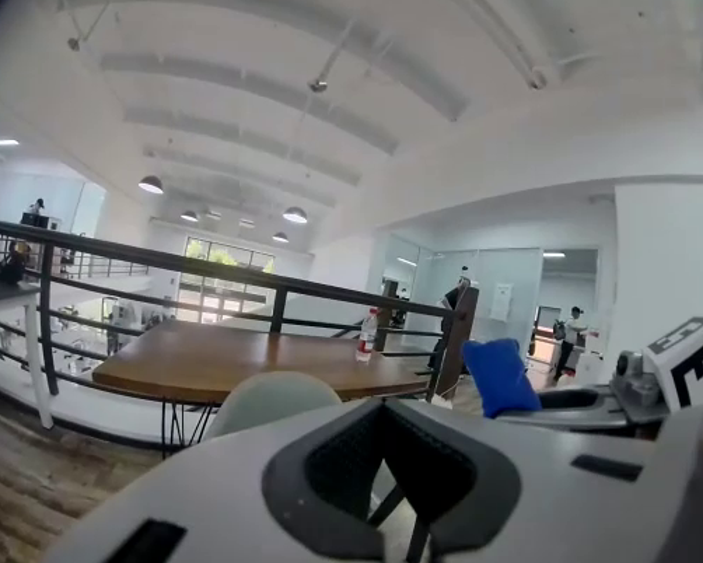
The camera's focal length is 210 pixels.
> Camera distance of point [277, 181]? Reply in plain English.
In this image, the depth of point [277, 181] is roughly 4.46 meters.
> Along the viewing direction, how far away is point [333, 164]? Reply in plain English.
The z-distance from the camera to point [333, 164] is 3.94 meters.
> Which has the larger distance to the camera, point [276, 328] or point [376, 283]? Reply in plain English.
Measured from the camera, the farther of point [276, 328] and point [376, 283] is point [376, 283].
